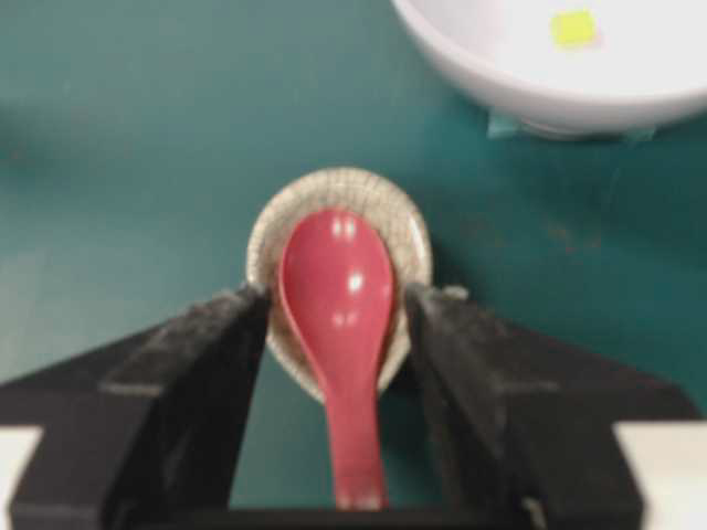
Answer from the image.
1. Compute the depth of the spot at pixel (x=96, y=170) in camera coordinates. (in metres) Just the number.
0.306
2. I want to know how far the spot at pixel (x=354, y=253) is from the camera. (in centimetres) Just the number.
24.2
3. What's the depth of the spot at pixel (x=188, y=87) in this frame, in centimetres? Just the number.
32.7
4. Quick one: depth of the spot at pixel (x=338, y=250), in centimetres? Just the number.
24.3
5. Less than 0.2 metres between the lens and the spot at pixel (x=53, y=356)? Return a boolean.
false
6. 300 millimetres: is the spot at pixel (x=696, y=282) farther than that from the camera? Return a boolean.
false
